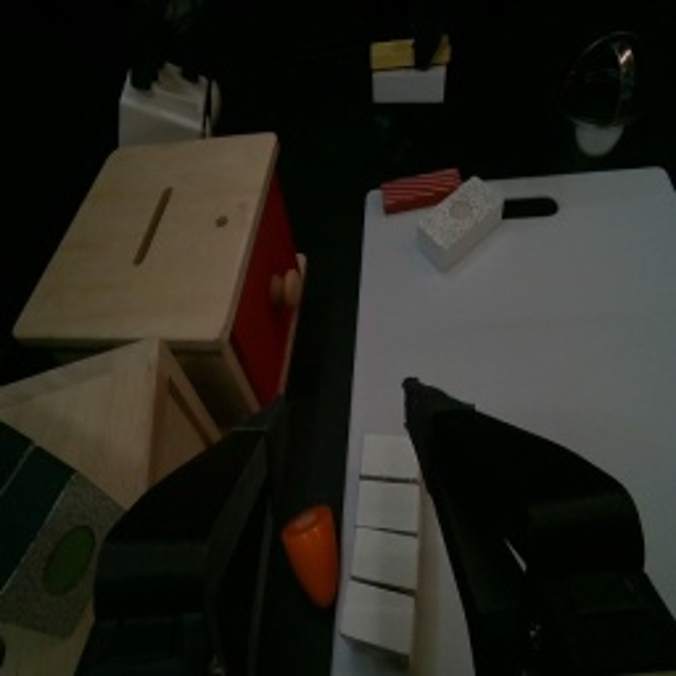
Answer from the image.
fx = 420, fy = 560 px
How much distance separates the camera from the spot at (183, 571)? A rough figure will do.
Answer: Close to 3 in.
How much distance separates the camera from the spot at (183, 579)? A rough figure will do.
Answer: Close to 3 in.
